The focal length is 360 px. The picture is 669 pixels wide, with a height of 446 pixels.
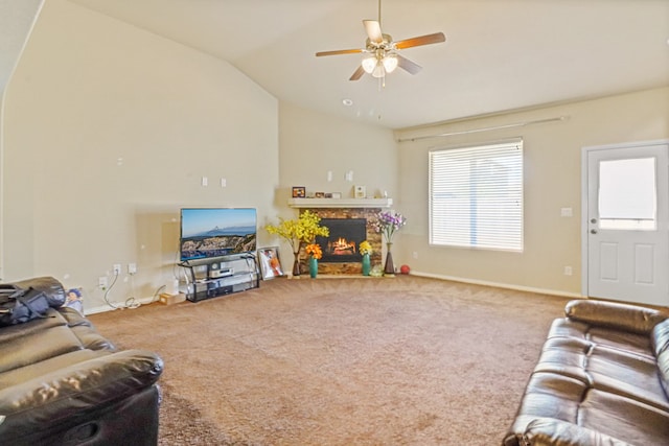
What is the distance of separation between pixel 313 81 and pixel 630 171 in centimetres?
432

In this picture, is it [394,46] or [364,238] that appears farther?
[364,238]

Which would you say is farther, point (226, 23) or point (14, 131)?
point (226, 23)

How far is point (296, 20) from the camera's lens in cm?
397

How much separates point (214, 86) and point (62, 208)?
8.46ft

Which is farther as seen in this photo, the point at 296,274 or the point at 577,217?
the point at 296,274

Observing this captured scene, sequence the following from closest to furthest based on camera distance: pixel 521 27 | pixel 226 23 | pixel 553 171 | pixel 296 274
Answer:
pixel 521 27 → pixel 226 23 → pixel 553 171 → pixel 296 274

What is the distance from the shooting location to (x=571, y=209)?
15.9 ft

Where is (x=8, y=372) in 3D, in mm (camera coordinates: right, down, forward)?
(-1508, 692, 1646)

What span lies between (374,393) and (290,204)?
4196 millimetres

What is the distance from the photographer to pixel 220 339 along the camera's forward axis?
3311mm

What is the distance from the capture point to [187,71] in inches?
192

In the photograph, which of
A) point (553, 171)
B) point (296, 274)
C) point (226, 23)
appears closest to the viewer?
point (226, 23)

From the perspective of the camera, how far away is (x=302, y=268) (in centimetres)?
628

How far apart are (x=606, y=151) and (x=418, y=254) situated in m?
3.10

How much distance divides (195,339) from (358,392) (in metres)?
1.72

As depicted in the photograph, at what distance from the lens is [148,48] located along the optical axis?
446 cm

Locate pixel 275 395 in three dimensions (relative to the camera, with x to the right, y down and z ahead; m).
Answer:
(-0.39, 1.13, 2.33)

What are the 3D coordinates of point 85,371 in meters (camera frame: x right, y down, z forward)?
(-0.86, 0.51, 1.23)

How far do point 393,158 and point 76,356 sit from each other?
573 cm

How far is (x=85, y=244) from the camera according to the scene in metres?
3.99

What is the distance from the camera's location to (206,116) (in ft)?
16.7

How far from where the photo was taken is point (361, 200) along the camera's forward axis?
20.5 ft
